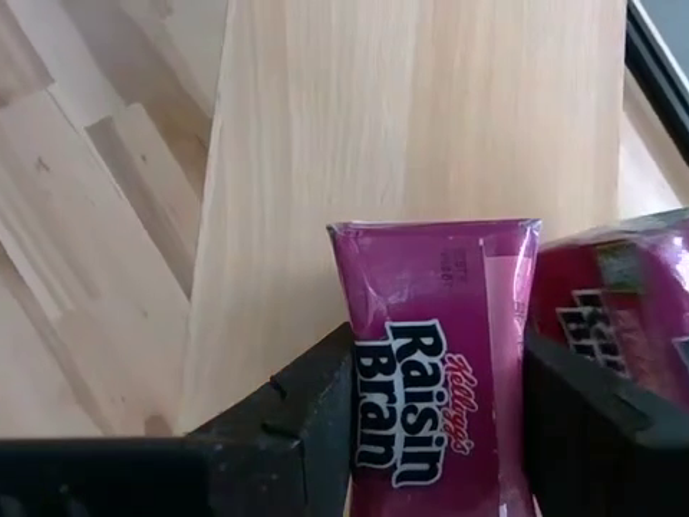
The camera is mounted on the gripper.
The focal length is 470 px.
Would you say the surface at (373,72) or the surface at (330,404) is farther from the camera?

The surface at (373,72).

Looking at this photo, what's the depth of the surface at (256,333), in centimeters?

20.9 centimetres.

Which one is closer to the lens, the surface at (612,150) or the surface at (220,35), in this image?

The surface at (612,150).

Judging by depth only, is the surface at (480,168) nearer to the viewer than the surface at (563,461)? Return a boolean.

False

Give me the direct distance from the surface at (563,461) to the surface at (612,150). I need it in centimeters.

19.6 centimetres.

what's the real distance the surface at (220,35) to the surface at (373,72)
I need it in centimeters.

20.4 centimetres.

